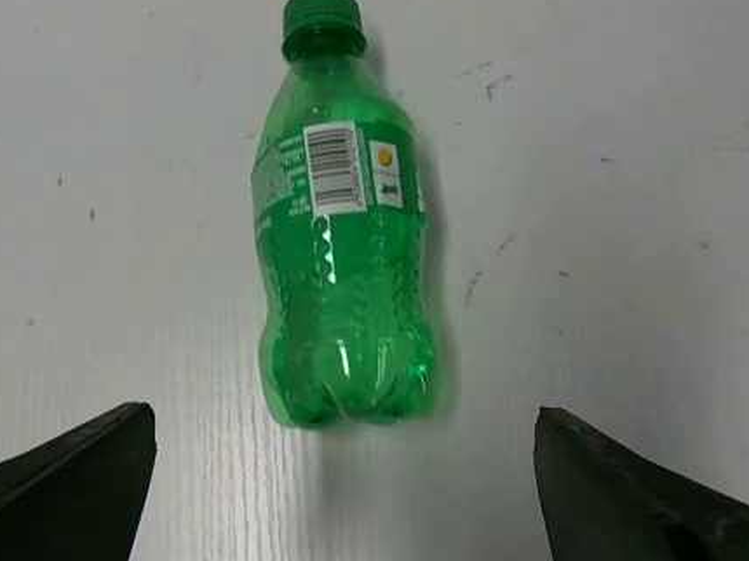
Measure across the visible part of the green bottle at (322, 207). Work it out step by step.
True size ~ 5.6 cm
Edges: (255, 212), (420, 200)
Size in pixels = sqrt((420 - 255)**2 + (212 - 200)**2) = 165 px
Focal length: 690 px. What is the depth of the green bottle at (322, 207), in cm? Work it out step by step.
Distance from the camera = focal length * true size / size in pixels = 690 * 5.6 / 165 = 23.4 cm
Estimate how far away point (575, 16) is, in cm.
28.8
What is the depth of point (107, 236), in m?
0.285
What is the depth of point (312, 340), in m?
0.216
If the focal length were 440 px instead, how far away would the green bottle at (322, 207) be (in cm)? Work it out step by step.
Distance from the camera = focal length * true size / size in pixels = 440 * 5.6 / 165 = 14.9 cm
